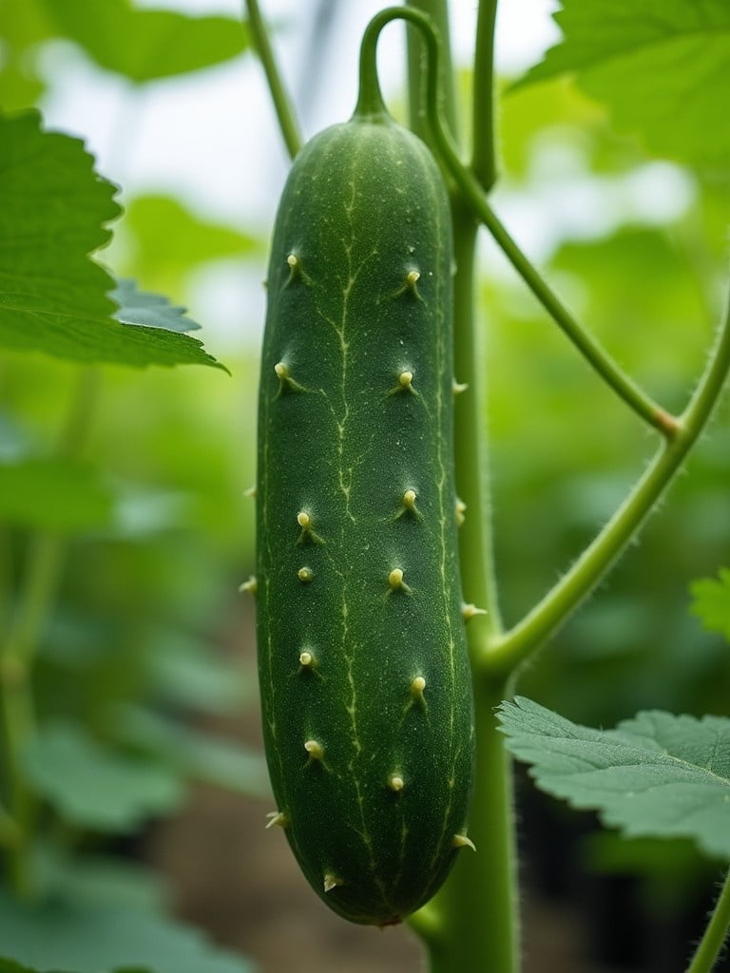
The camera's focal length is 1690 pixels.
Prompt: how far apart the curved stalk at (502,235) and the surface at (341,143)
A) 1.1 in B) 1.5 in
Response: B) 1.5 in

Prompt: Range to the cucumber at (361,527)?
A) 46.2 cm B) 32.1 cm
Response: B) 32.1 cm

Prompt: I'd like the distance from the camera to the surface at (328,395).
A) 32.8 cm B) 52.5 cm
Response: A) 32.8 cm

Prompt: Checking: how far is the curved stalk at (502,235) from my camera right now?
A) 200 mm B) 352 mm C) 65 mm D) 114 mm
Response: B) 352 mm

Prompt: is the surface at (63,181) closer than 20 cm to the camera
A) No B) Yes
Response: A) No

